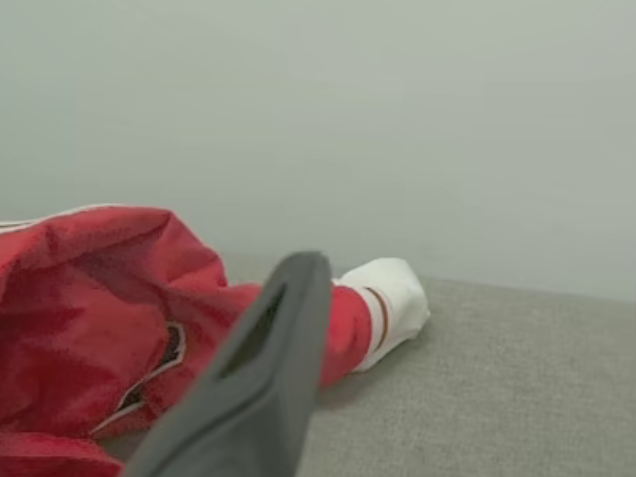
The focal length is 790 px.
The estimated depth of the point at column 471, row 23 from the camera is 57 cm.
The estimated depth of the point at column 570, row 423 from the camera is 34 cm.
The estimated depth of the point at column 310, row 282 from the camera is 10 cm.
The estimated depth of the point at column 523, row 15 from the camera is 56 cm.
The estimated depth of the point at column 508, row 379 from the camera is 37 cm.
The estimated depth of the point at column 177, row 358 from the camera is 33 cm.
